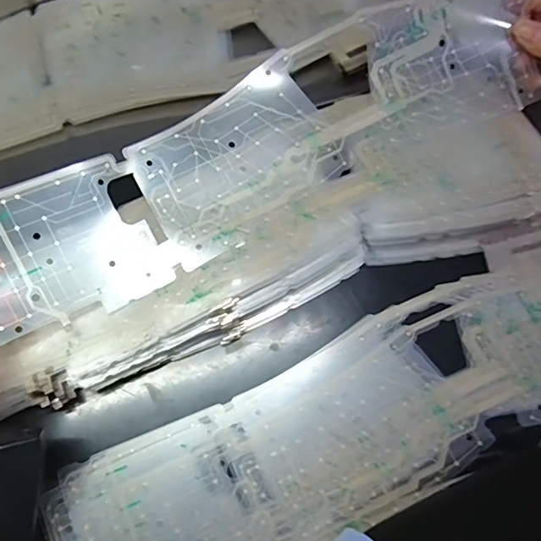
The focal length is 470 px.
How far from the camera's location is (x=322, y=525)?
306 mm

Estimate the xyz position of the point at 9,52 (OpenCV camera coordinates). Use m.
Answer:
(-0.232, -0.192, 0.414)

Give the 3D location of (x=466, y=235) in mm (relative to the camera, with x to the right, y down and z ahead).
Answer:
(149, -25, 378)

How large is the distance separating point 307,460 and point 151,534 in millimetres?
117

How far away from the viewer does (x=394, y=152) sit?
14.91 inches

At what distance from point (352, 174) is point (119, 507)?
0.295 m

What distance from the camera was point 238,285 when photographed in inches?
12.72

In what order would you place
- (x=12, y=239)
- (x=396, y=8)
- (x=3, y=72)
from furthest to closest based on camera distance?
(x=3, y=72)
(x=396, y=8)
(x=12, y=239)

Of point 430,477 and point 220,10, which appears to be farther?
point 220,10

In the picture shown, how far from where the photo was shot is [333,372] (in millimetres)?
343

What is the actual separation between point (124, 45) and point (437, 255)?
323 millimetres

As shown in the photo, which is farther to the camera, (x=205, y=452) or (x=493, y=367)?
(x=493, y=367)

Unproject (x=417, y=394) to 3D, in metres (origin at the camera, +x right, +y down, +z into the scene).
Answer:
(0.105, 0.091, 0.342)

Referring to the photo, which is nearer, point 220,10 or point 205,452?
point 205,452

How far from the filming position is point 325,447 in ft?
1.061

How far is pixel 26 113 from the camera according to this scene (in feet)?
1.301

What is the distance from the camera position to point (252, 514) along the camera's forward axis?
0.305 meters

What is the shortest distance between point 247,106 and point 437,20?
154mm

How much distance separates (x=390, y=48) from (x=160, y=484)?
14.18 inches

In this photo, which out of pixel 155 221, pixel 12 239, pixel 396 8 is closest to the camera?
pixel 12 239

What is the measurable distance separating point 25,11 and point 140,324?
1.047 feet

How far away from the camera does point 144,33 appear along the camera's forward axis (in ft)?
1.411

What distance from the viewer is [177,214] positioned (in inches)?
13.25
